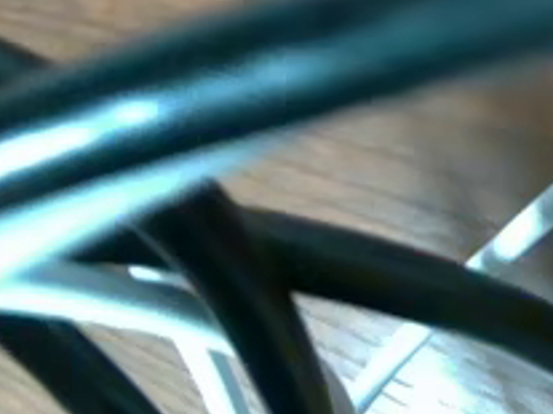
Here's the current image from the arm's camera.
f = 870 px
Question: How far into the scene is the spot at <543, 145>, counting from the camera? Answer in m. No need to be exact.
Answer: 0.14 meters.

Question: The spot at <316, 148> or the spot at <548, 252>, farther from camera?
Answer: The spot at <316, 148>.

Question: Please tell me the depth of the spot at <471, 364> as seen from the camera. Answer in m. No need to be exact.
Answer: 0.15 meters.

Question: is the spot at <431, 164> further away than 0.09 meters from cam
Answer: Yes.

